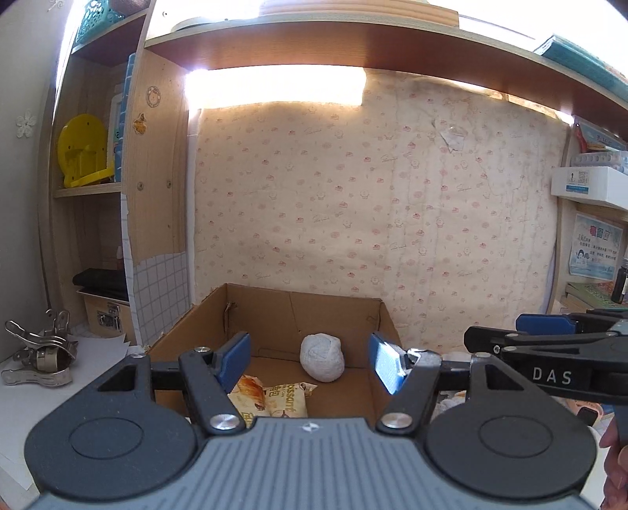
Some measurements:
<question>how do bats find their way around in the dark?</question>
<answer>most bats make high-pitched sounds and listen for the echoes.</answer>
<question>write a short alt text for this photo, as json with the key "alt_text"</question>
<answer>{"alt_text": "a black gripper with blue tips facing an open cardboard box with a white ball and snack packets inside"}</answer>
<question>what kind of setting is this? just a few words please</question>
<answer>an indoor desk with wooden shelves</answer>
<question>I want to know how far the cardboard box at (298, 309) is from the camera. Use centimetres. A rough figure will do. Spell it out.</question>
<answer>thirty-nine centimetres</answer>
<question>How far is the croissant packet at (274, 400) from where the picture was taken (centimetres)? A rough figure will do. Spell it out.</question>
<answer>twenty-eight centimetres</answer>
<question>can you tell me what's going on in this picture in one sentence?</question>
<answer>a black gripper with blue-tipped jaws is in front of an open cardboard box holding a white ball and some snack packets, with wooden shelves around a patterned backdrop.</answer>
